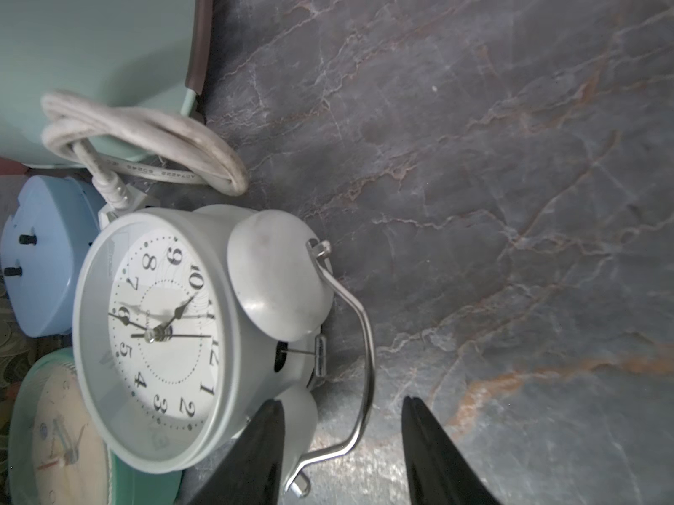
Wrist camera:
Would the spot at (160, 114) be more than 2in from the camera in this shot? Yes.
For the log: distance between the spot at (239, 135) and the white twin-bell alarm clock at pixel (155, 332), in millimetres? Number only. 107
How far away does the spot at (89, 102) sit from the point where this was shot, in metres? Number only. 0.086
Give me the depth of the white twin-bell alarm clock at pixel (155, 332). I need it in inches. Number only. 5.2
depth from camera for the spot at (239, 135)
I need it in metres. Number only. 0.165
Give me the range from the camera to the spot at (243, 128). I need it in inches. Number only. 6.5
